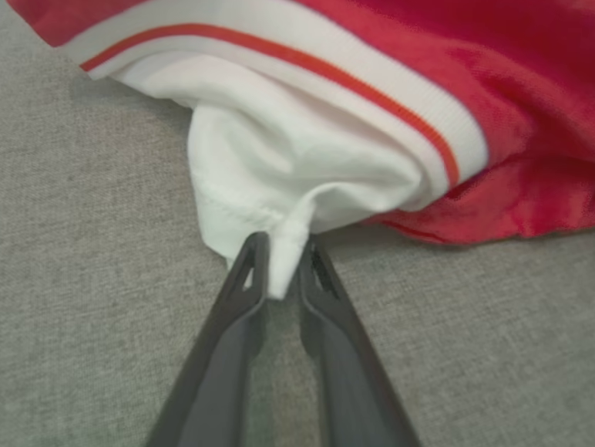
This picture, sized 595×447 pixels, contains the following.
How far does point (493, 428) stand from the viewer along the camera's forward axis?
0.090 meters

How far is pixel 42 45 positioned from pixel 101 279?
149 mm

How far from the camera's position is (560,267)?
0.114 m

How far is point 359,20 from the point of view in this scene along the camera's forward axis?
3.69 inches

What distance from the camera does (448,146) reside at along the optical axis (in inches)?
3.54

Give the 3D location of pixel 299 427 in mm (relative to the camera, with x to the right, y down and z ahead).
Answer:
(0, 47, 87)

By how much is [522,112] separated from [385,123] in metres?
0.039

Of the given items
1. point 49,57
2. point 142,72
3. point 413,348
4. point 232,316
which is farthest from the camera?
point 49,57

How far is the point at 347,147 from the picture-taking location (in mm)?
89

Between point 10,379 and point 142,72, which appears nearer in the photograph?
point 10,379

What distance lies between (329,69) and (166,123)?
7.6 centimetres

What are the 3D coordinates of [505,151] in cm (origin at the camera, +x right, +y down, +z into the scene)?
(5.3, -1.8, 10.0)

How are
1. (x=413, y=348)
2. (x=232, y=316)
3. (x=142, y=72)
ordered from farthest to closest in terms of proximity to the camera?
1. (x=142, y=72)
2. (x=413, y=348)
3. (x=232, y=316)

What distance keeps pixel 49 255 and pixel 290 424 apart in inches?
3.30

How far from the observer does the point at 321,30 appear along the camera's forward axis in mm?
93

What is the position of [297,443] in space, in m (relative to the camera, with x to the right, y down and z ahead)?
(0.000, 0.050, 0.085)

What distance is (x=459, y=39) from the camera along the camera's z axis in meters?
0.096

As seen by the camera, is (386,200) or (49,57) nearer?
(386,200)

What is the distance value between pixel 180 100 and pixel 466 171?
8.8cm

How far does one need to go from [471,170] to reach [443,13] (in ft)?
0.127

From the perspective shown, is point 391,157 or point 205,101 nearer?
point 391,157

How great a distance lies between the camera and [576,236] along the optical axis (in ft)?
0.396

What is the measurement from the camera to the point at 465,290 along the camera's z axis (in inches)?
4.26
